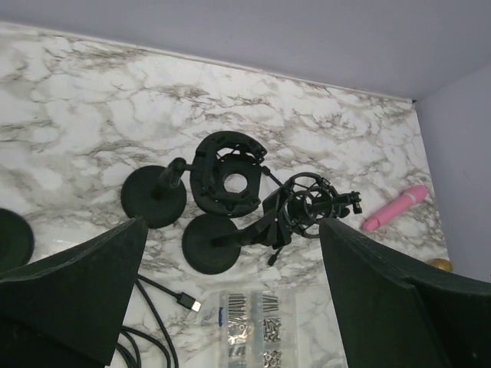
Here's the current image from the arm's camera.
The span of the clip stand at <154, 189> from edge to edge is 0.105 m.
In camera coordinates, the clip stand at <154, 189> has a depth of 0.499 m.
